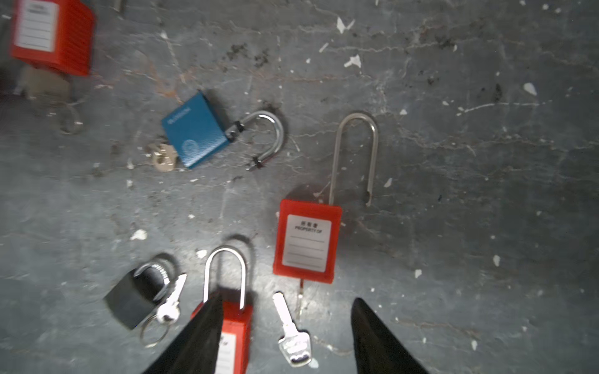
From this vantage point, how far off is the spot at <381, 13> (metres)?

0.140 metres, roughly.

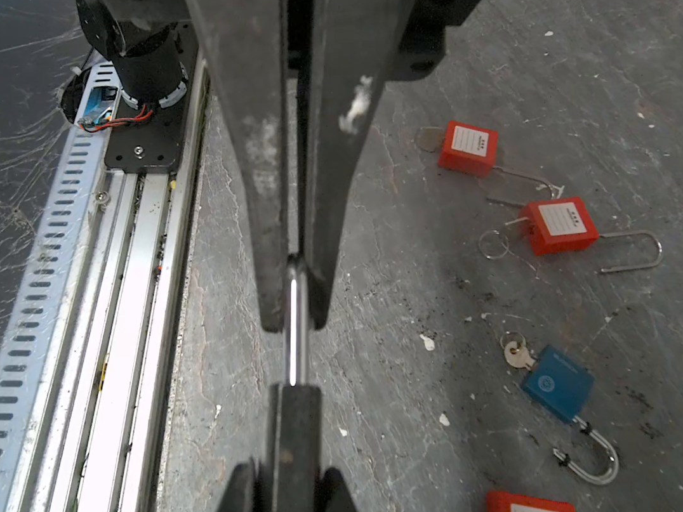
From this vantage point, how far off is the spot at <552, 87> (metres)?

0.473 metres, roughly.

